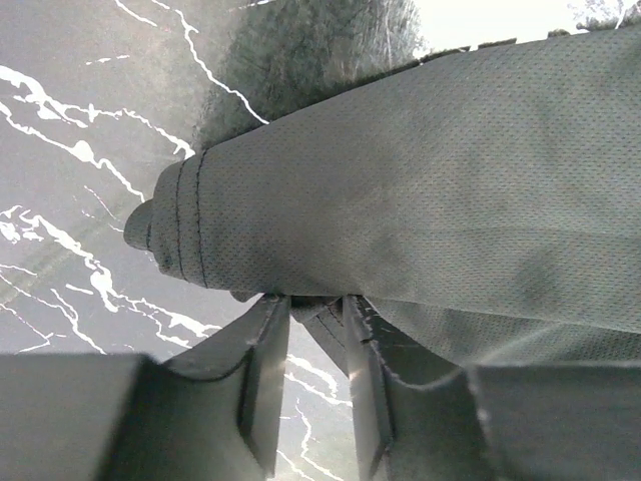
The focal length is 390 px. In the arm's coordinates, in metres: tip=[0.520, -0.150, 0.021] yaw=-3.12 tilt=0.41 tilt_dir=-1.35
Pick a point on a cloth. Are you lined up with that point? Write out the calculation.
Cloth: pixel (462, 190)
Where the gripper would land: (316, 294)
Error right in the picture ≈ 0.043 m
Error up in the picture ≈ 0.049 m
Picture right, in the arm's axes = (cos(yaw), sin(yaw)) = (cos(-3.12), sin(-3.12)) = (-1.000, -0.022)
Picture up, in the arm's axes = (-sin(yaw), cos(yaw)) = (0.022, -1.000)
Move = error right * picture right + error up * picture up = 0.043 * (-1.000, -0.022) + 0.049 * (0.022, -1.000) = (-0.042, -0.050) m
Goal = tip + move = (0.520, -0.150) + (-0.042, -0.050) = (0.478, -0.200) m
Length of the move = sqrt((-0.042)^2 + (-0.050)^2) = 0.065 m
Lined up (within 0.02 m)? 0.065 >= 0.02, so no
